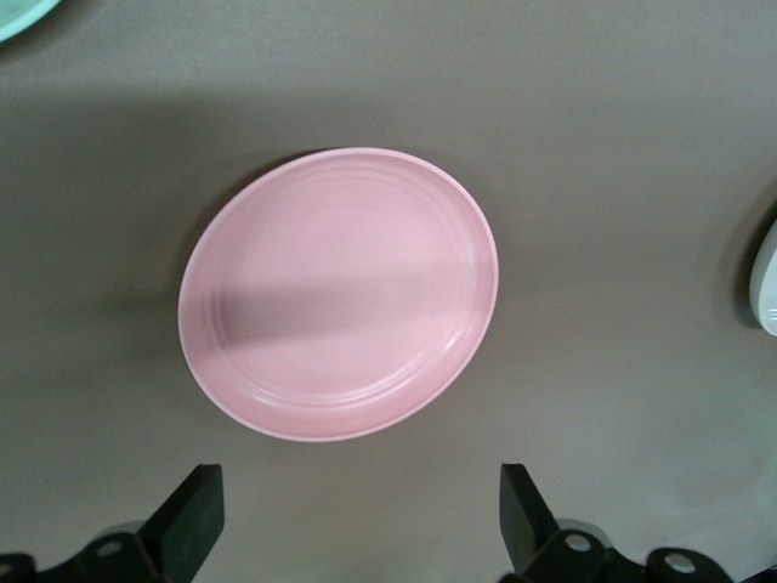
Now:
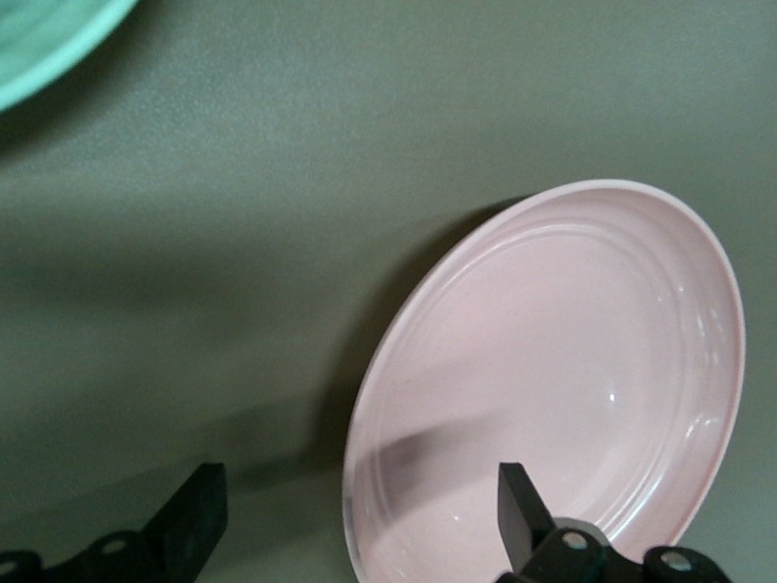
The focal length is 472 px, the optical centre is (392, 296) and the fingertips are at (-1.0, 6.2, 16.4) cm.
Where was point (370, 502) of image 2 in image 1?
[208, 331]
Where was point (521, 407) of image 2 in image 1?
[337, 291]
